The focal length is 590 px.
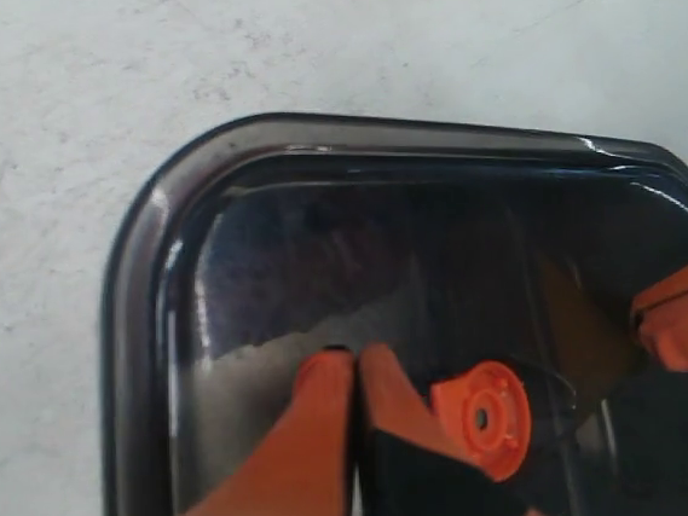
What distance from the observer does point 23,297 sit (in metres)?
0.155

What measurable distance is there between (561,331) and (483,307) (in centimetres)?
3.8

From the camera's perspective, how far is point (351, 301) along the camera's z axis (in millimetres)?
190

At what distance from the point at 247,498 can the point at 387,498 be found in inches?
0.63

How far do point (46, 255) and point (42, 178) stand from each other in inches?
0.84

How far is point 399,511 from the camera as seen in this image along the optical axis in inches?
2.60

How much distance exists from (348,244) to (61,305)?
0.278ft

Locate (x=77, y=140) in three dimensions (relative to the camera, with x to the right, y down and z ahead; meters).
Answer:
(-0.075, -0.033, 0.168)

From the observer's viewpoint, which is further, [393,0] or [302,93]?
[393,0]

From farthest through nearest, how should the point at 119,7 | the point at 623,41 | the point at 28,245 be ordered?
the point at 623,41, the point at 119,7, the point at 28,245

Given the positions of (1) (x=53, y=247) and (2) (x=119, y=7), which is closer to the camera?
(1) (x=53, y=247)

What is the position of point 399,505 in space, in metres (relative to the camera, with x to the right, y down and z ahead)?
(0.006, 0.027, 0.067)

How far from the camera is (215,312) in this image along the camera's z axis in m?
0.170

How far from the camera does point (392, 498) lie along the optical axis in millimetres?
69

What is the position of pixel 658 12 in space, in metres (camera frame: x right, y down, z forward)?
(0.173, -0.135, 0.325)

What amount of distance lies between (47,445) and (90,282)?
0.137 feet

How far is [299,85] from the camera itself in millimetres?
207

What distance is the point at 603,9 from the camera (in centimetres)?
30.2

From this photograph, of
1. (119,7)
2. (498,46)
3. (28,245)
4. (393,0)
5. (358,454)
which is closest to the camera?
(358,454)

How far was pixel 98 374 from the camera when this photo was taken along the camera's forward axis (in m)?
0.160

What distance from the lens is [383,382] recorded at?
99mm

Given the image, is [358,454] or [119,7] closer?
[358,454]

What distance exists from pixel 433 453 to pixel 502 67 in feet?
0.717
